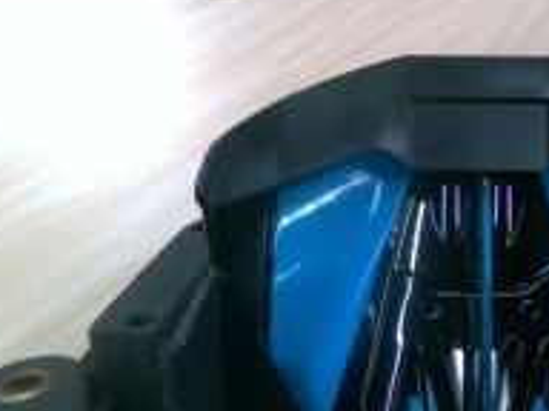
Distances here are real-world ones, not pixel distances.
The distance from pixel (x=64, y=129) to pixel (x=398, y=29) is 167 millimeters.
The camera's distance to pixel (x=110, y=149) comes out to 277 millimeters.
Checking pixel (x=275, y=241) against pixel (x=64, y=129), the one with less depth is pixel (x=275, y=241).
